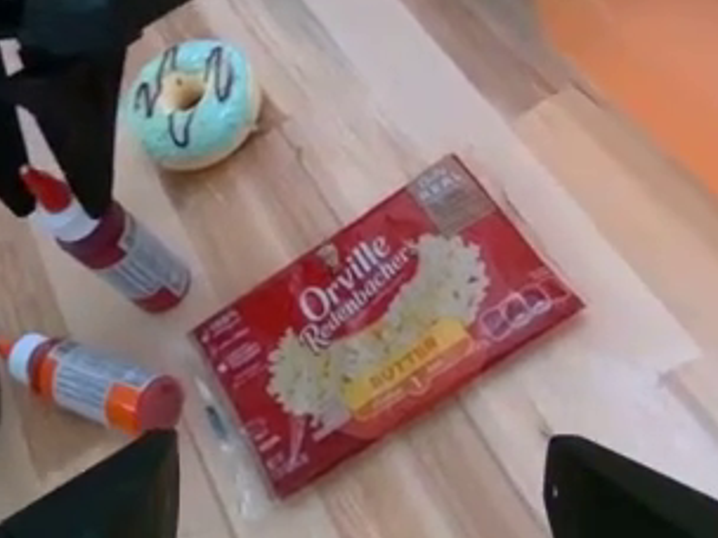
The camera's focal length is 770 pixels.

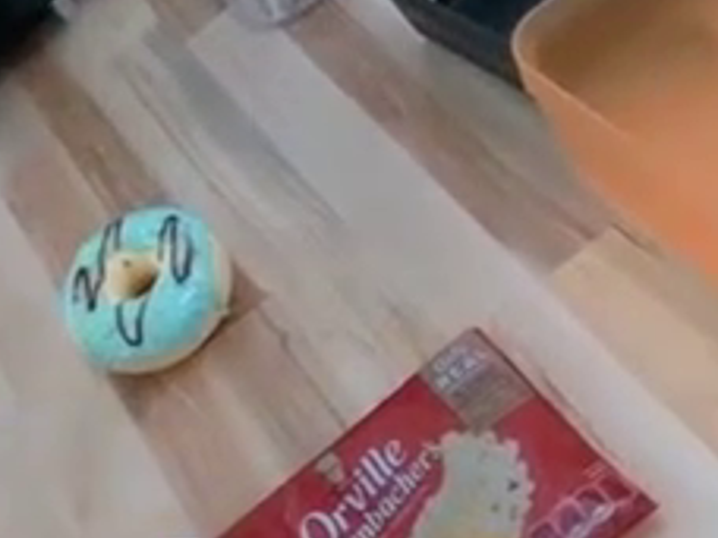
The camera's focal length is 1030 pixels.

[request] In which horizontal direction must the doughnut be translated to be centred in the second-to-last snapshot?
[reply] right
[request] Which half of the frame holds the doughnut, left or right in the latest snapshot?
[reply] left
